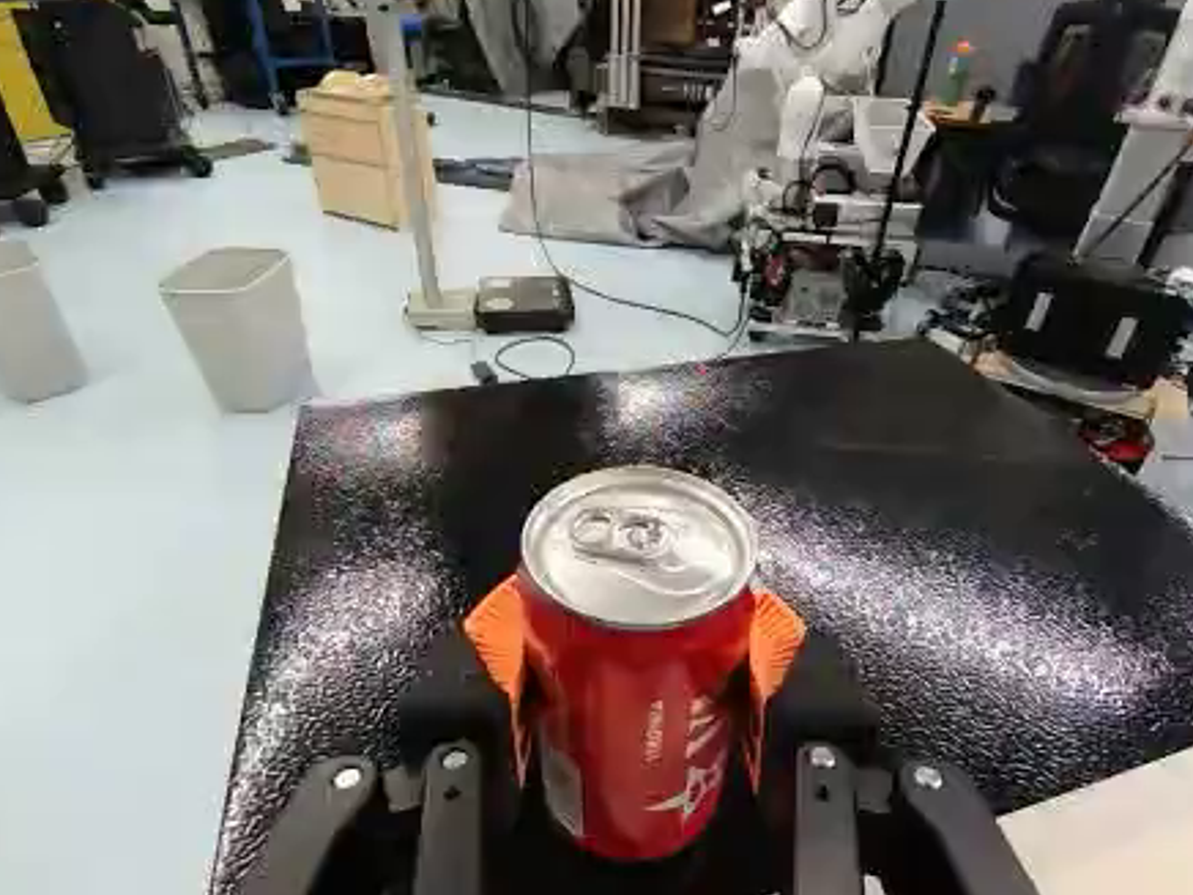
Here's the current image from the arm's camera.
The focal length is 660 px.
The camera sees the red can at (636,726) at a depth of 16.6 cm.
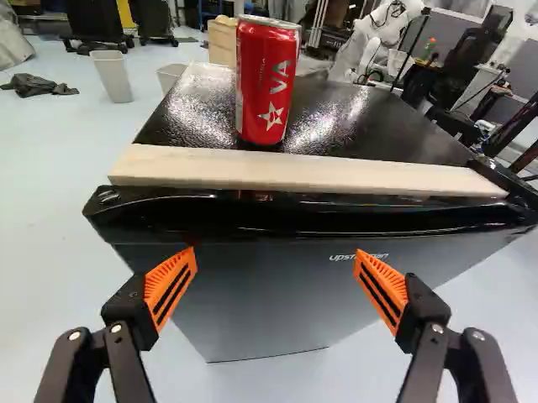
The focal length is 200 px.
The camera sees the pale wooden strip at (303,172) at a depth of 20.8 cm.
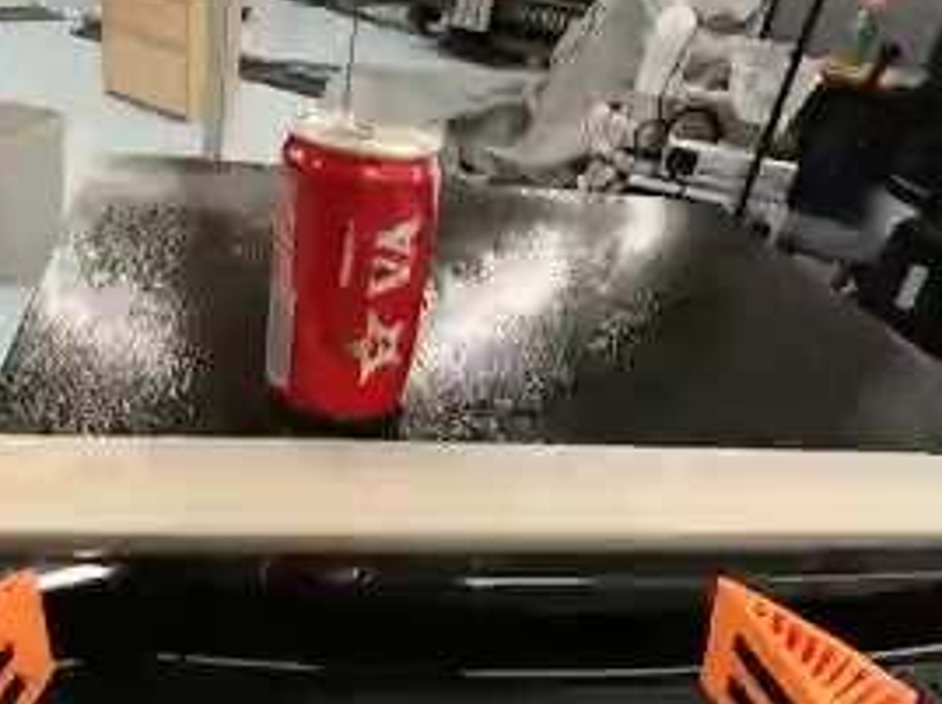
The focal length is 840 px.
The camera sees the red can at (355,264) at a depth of 30.2 cm.
